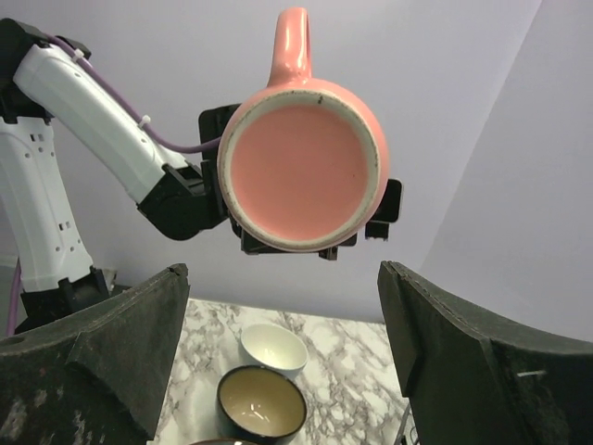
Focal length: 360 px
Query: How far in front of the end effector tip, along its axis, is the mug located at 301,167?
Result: 1.7 cm
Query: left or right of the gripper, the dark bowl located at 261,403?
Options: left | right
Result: left
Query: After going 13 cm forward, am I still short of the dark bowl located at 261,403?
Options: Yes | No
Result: No
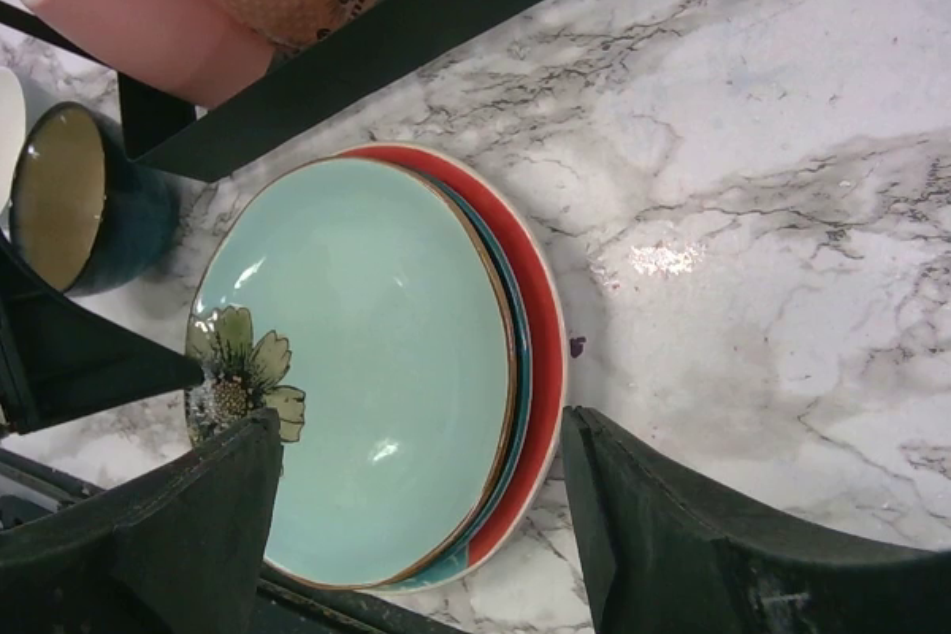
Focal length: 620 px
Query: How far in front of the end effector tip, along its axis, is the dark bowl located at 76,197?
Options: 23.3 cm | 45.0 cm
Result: 23.3 cm
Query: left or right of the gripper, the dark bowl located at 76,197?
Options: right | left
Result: left
